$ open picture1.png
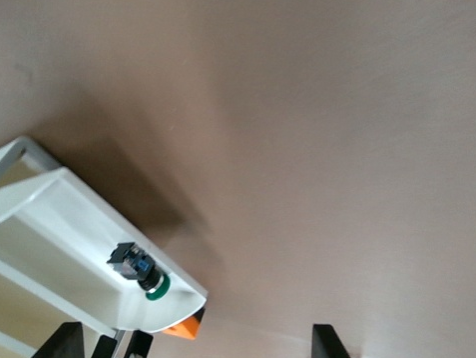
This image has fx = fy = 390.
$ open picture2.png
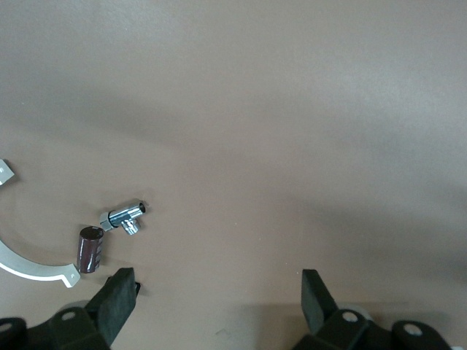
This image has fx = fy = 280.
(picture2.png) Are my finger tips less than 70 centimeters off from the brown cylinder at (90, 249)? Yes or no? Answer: yes
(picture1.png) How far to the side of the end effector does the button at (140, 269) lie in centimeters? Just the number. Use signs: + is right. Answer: -8.6
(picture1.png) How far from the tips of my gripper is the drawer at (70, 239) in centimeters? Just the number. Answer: 41.2
